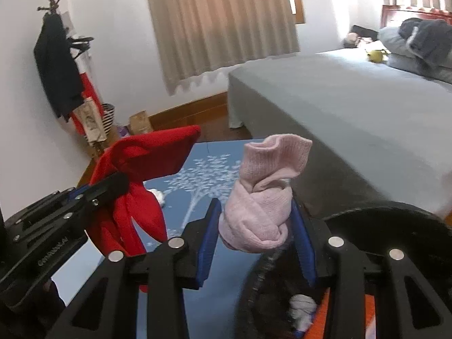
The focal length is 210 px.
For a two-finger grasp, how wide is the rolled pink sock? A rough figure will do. 3 cm.
